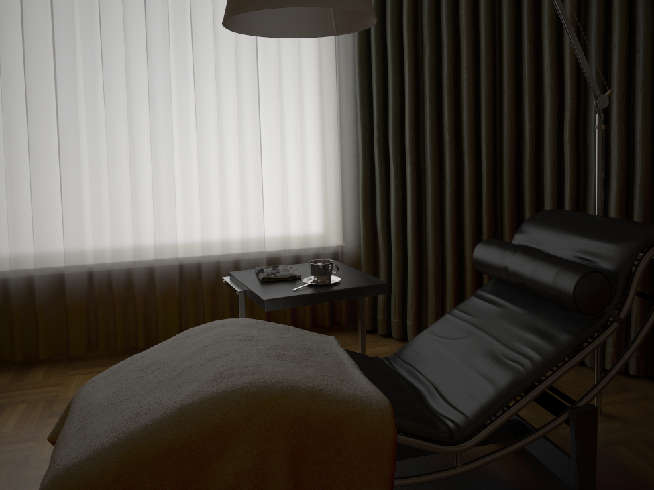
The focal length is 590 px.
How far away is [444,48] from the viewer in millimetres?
2825

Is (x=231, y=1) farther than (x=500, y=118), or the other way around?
(x=500, y=118)

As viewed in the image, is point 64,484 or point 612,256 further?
point 612,256

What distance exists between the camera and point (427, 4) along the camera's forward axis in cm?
282

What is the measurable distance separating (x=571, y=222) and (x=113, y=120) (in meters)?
2.18

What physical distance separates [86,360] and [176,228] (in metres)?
0.79

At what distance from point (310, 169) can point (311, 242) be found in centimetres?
40

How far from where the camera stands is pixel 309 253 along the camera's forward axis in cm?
327

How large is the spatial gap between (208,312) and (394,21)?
1.80 m

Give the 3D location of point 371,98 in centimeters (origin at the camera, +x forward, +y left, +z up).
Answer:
(313, -24, 79)

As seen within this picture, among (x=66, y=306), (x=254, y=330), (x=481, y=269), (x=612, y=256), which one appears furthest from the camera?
(x=66, y=306)

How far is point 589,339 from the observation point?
2703mm

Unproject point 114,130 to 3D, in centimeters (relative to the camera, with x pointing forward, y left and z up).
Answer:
(293, 106, 57)

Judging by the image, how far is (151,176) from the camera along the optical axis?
3023 millimetres

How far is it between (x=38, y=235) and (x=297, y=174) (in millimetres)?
1325

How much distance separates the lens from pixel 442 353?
193 centimetres

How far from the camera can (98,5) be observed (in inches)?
111

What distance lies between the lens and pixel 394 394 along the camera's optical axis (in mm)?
1701

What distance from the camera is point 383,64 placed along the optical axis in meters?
3.02

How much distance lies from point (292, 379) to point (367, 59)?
2.10 metres

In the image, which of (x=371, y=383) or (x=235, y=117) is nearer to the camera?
(x=371, y=383)

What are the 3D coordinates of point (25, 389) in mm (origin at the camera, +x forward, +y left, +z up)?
(2742, 1350, -642)

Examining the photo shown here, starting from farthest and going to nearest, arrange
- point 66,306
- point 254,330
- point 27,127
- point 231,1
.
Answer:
point 66,306 → point 27,127 → point 254,330 → point 231,1
